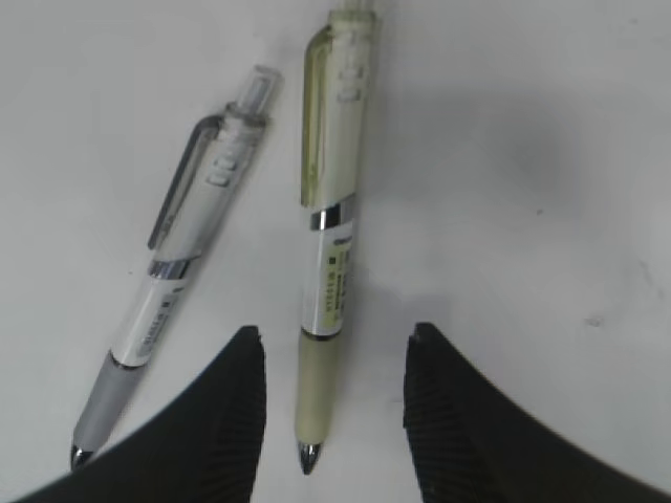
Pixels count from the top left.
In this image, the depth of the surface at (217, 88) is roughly 13.2 cm.
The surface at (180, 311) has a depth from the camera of 15.8 cm.
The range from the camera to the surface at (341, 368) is 16.0 cm.
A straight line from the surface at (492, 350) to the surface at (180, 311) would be 9.4 cm long.
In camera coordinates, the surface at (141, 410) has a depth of 17.4 cm.
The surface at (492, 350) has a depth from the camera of 15.3 cm.
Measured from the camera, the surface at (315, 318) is 14.2 cm away.
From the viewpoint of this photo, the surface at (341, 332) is 14.9 cm away.
